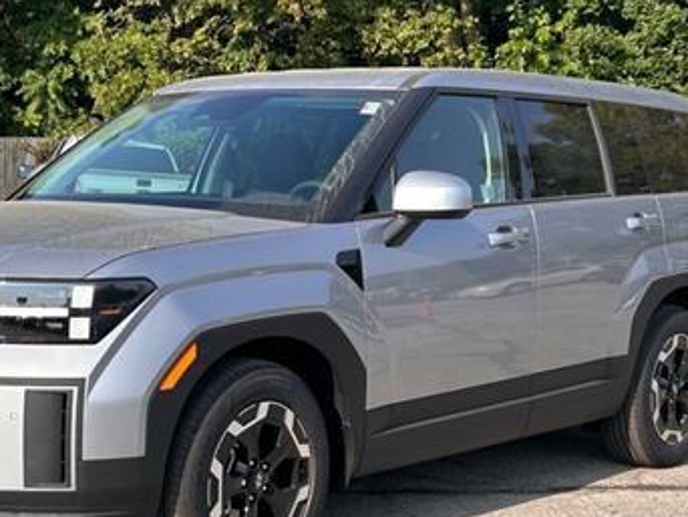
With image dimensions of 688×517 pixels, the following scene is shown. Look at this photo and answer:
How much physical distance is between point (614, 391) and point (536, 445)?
966mm

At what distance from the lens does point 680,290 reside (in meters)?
7.09

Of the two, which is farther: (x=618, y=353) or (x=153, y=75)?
(x=153, y=75)

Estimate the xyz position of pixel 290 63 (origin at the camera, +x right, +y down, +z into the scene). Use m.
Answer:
(-0.90, -3.27, 23.78)

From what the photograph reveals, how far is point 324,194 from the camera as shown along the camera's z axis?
5.10 metres

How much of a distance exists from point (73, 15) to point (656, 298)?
19450 millimetres

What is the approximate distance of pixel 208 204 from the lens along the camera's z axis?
17.0ft

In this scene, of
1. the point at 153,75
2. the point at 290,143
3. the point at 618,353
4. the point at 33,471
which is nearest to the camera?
the point at 33,471

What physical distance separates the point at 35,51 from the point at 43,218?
20564 mm

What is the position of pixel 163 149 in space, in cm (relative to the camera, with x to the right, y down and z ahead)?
(-73, -44, 572)

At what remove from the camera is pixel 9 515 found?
13.8ft

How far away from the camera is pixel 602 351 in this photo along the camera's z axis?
637 cm

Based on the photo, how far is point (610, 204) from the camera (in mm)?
6498

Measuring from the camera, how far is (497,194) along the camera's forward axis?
586cm

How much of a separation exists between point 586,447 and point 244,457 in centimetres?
315

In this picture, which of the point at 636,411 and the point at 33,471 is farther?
the point at 636,411

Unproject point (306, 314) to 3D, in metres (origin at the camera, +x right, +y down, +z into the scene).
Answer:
(-0.13, 0.19, 4.77)

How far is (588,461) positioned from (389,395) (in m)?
2.20

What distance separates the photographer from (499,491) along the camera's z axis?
6334mm

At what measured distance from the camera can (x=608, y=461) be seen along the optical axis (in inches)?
277

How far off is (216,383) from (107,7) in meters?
21.9

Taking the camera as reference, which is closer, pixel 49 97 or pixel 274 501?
pixel 274 501

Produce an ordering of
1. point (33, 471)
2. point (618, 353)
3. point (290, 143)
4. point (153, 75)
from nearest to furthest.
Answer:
point (33, 471) → point (290, 143) → point (618, 353) → point (153, 75)
